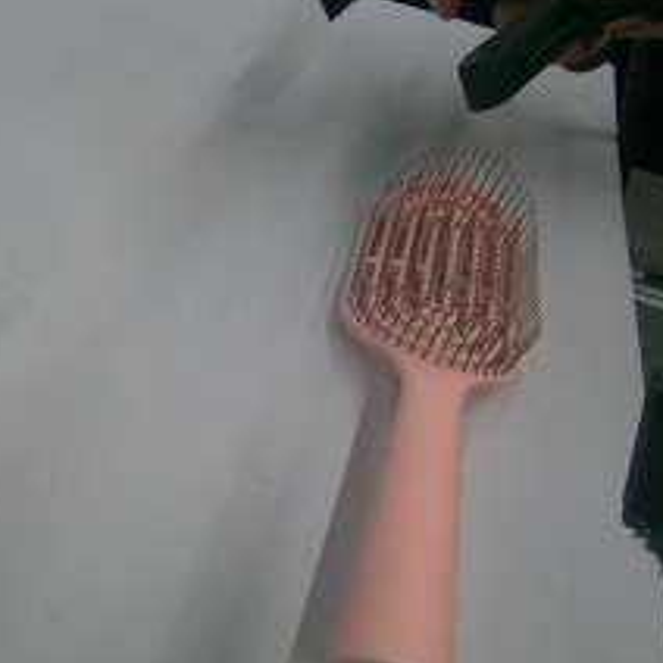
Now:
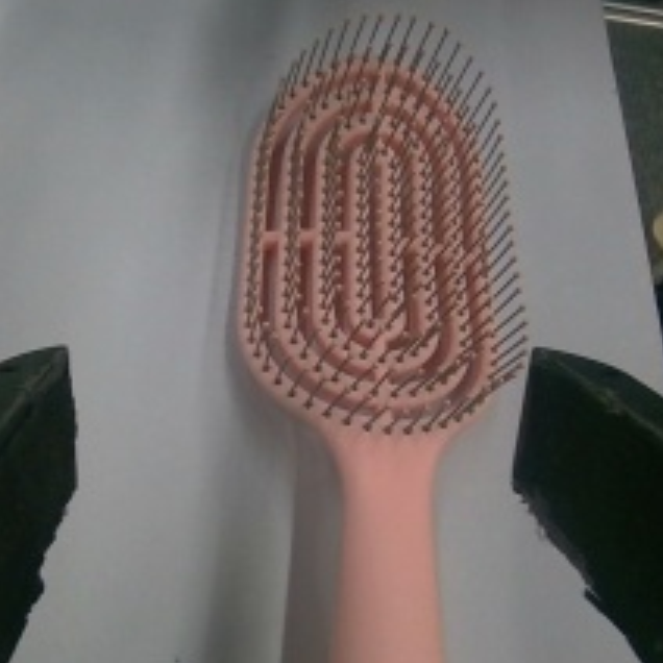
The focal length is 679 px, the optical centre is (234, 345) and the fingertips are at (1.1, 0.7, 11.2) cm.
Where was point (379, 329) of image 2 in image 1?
[439, 318]
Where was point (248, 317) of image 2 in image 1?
[349, 295]
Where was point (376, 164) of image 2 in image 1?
[450, 234]
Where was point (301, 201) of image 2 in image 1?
[396, 245]
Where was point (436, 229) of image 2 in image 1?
[486, 278]
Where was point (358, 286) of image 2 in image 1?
[427, 294]
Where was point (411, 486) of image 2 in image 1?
[447, 396]
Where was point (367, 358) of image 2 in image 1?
[428, 328]
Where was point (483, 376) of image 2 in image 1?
[509, 357]
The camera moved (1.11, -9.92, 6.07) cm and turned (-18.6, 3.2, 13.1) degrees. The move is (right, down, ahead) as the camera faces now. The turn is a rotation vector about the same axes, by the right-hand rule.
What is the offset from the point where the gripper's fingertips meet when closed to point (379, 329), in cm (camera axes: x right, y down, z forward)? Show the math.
Same point in image 1: (439, 318)
Lens distortion: small
Corrected for the turn = (439, 318) rotated by (18.6, -3.2, -13.1) degrees = (374, 44)
Shift in y = 44 − 329 = -285 px
Pixels from centre = 44 − 345 = -301 px
Depth = (focal length × move down − pixels from centre × move ahead) ÷ shift = (679 × (-9.92) − (-301) × 6.07) ÷ (-285) = (-6735.68 − (-1827.07)) ÷ (-285) = -4908.61 ÷ (-285) = 17.2 cm
Right of the camera = (x − centre x) × depth ÷ focal length = (379 − 234) × 17.2 ÷ 679 = 3.7 cm
Down from the camera = (y − centre y) × depth ÷ focal length = (329 − 345) × 17.2 ÷ 679 = -0.4 cm
From the fingertips = (right, down, depth) − fingertips = (3.7, -0.4, 17.2) − (1.1, 0.7, 11.2) = (2.6, -1.1, 6.0) cm
Between the fingers? no
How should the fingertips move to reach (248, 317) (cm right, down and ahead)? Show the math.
Same point in image 1: (349, 295)
Lens distortion: small
Corrected for the turn = (349, 295) rotated by (18.6, -3.2, -13.1) degrees = (277, 39)
Shift in y = 39 − 317 = -278 px
Pixels from centre = 39 − 345 = -306 px
Depth = (focal length × move down − pixels from centre × move ahead) ÷ shift = (679 × (-9.92) − (-306) × 6.07) ÷ (-278) = (-6735.68 − (-1857.42)) ÷ (-278) = -4878.26 ÷ (-278) = 17.5 cm
Right of the camera = (x − centre x) × depth ÷ focal length = (248 − 234) × 17.5 ÷ 679 = 0.4 cm
Down from the camera = (y − centre y) × depth ÷ focal length = (317 − 345) × 17.5 ÷ 679 = -0.7 cm
From the fingertips = (right, down, depth) − fingertips = (0.4, -0.7, 17.5) − (1.1, 0.7, 11.2) = (-0.7, -1.4, 6.3) cm
Between the fingers? no
